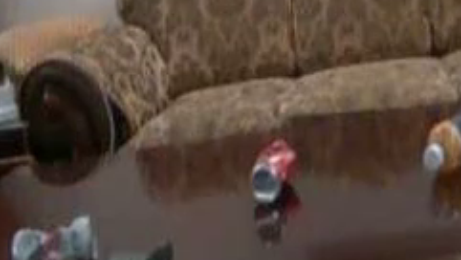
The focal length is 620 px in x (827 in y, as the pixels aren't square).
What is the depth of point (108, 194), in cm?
129.5
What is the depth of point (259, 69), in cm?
248.3
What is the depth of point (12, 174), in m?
1.533
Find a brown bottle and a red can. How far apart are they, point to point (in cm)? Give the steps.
Brown bottle: pixel (450, 140), depth ≈ 103.8 cm
Red can: pixel (276, 159), depth ≈ 109.8 cm
Difference in the image plane ≈ 29.4 cm
Depth difference = 109.8 - 103.8 = 6.0 cm
Straight-line distance = √(difference in the image plane² + depth difference²) = √(29.4² + 6.0²) = 30.0 cm
